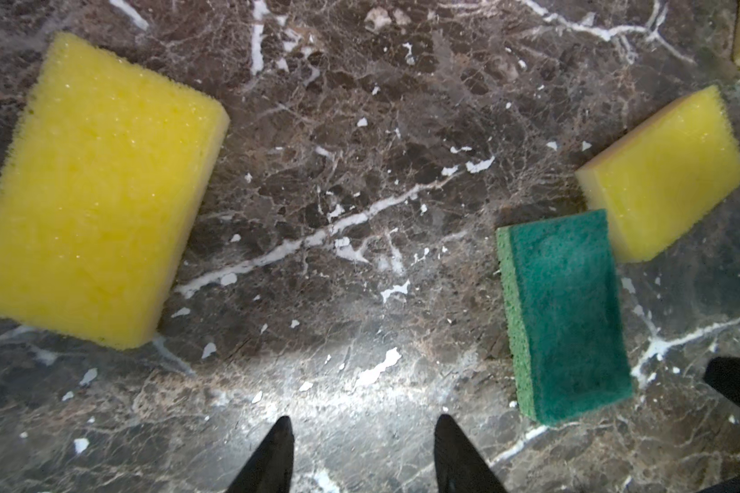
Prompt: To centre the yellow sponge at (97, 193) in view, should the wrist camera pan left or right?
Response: left

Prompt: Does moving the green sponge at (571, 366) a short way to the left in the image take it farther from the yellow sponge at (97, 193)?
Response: no

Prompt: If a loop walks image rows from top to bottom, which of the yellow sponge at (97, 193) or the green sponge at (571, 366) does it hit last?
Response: the green sponge

